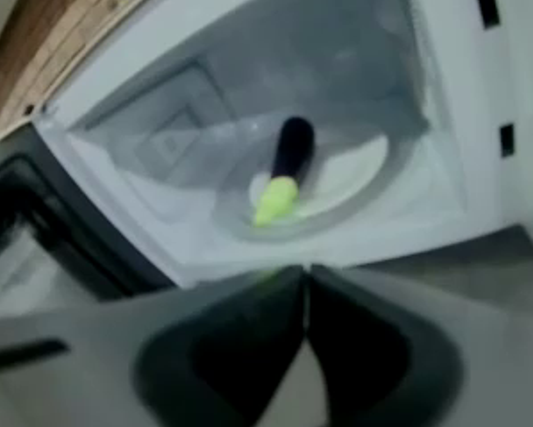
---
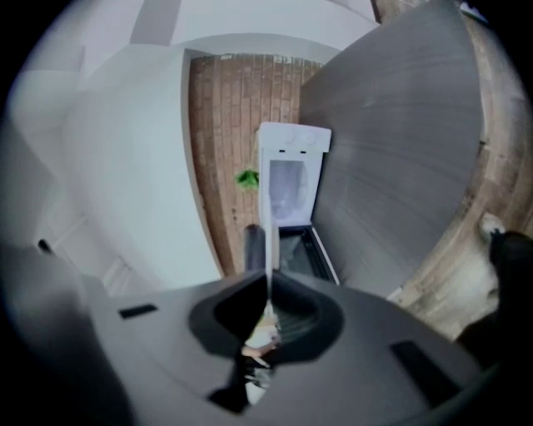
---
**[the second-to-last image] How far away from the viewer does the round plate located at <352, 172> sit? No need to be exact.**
I'd estimate 247 millimetres.

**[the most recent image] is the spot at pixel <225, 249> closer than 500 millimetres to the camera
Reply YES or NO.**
NO

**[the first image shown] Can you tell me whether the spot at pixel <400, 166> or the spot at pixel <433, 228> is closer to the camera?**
The spot at pixel <433, 228> sits closer.

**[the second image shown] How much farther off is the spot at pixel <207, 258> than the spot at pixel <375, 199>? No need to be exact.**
About 745 millimetres further away.

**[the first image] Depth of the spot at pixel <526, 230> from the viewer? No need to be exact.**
The spot at pixel <526, 230> sits about 142 millimetres away.

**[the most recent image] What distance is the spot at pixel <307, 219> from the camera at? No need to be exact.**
The camera is 571 millimetres from the spot at pixel <307, 219>.

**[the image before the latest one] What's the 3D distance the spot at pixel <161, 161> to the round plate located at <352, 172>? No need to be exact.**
It comes to 223 millimetres.

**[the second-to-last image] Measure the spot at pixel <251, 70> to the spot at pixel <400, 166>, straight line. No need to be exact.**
Roughly 270 millimetres.

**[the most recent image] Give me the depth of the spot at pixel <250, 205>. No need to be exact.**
Somewhere near 909 millimetres.

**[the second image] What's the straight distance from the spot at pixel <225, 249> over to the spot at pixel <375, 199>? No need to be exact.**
It's about 1166 millimetres.

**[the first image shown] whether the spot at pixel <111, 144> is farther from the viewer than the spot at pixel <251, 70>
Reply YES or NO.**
NO

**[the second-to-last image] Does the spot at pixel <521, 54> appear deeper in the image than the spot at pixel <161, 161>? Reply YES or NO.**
NO

